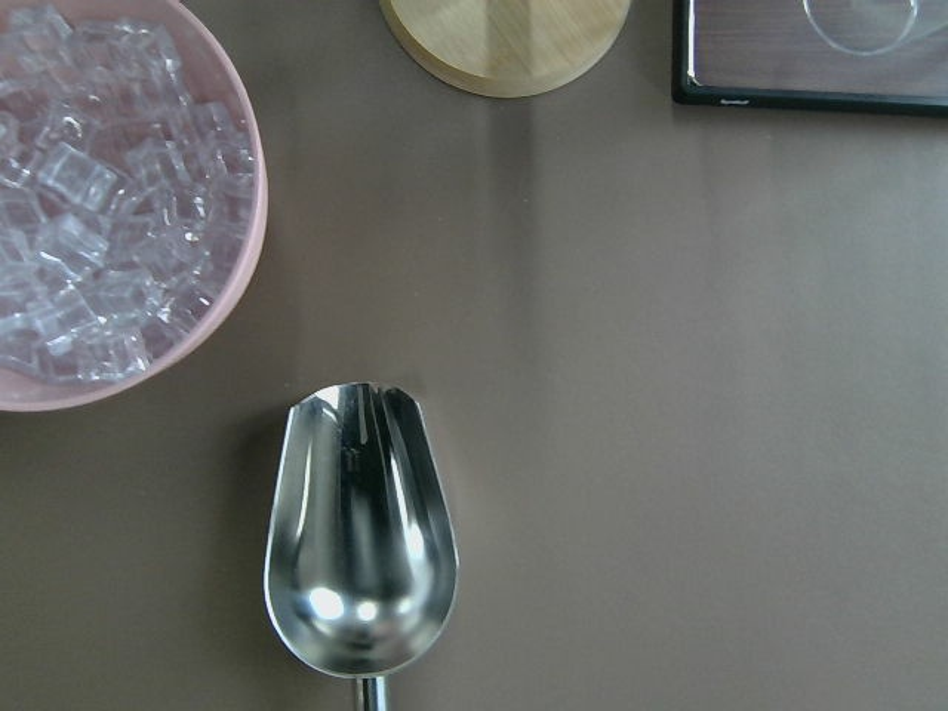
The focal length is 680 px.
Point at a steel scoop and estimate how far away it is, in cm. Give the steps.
Pixel: (360, 569)
Edge pixels: (345, 675), (387, 387)
Apparent size = √((387 - 345)² + (675 - 387)²) = 291 px
Physical size ≈ 14.6 cm
Depth = focal length × physical size / apparent size = 680 × 14.6 / 291 = 34.1 cm
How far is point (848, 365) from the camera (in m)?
0.395
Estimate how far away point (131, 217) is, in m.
0.338
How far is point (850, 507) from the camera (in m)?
0.390
